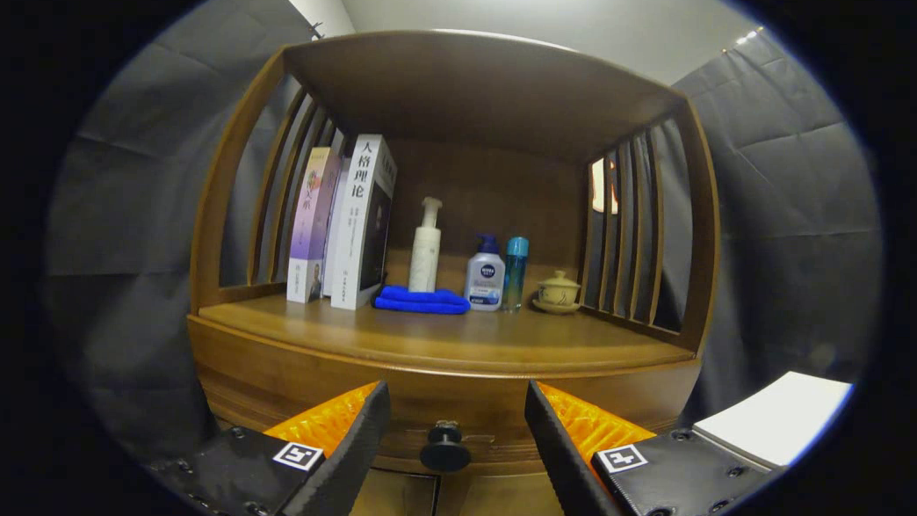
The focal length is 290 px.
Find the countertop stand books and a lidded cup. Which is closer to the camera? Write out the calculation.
Countertop stand books: at (347, 226), depth ≈ 34.5 cm
Lidded cup: at (558, 291), depth ≈ 47.4 cm
Compare the depths: 34.5 < 47.4
Closer to the camera: countertop stand books
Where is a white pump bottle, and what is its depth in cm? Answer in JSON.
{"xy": [425, 248], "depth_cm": 44.9}
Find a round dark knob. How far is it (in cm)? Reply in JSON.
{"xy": [444, 453], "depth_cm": 15.8}
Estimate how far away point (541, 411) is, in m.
0.120
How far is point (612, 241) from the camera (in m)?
0.462
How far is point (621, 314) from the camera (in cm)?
41.1
